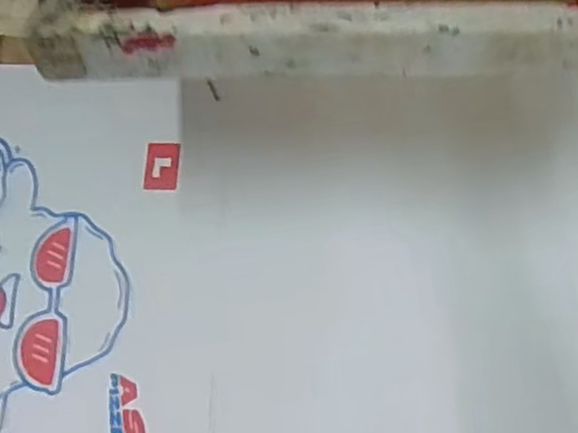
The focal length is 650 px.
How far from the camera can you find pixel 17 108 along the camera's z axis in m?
0.663

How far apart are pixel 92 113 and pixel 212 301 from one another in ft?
0.715

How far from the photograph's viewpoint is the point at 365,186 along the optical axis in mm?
623

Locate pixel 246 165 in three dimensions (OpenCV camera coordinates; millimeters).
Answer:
(-37, -46, 635)

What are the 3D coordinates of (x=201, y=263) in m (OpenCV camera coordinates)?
(-0.075, 0.044, 0.597)

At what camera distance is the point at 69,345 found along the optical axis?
23.05 inches

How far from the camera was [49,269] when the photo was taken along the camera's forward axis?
0.610m

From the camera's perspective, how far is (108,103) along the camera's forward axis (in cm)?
65.8

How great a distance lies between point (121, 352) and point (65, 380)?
50 millimetres

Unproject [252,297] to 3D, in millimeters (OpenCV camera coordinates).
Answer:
(-29, 74, 589)

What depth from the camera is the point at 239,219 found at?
0.615m

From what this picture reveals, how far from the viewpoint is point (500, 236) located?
0.593m

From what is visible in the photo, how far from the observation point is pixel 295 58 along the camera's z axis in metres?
0.445

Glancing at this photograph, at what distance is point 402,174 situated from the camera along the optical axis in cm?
62.3
